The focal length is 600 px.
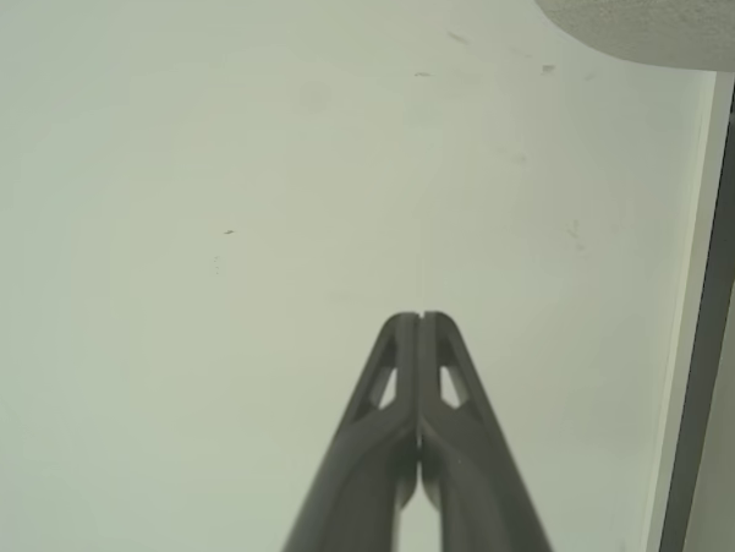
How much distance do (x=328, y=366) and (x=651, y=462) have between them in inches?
20.87

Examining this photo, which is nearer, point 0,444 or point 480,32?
point 480,32

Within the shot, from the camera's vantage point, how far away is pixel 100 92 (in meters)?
0.64

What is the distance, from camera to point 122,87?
25.12 inches

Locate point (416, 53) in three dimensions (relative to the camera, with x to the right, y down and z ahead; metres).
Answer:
(0.053, -0.237, 0.644)

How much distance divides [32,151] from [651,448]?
884 mm

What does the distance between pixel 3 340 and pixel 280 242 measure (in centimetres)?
32.4

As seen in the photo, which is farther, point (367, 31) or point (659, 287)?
point (659, 287)

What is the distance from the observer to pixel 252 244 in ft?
2.29

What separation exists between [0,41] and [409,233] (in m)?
0.44

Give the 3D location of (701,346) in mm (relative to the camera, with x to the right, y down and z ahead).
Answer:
(472, 97, 794)

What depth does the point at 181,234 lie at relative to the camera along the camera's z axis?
0.69 meters

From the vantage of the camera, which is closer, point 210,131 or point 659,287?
point 210,131

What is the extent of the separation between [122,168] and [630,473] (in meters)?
0.81

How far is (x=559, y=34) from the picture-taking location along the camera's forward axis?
0.65m

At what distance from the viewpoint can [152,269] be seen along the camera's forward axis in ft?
2.29

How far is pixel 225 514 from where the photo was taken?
81.3cm

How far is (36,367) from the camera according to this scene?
72.1cm

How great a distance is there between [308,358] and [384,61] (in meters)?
0.35

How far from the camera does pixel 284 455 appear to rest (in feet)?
2.60

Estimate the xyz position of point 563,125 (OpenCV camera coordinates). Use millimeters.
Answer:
(227, -178, 682)
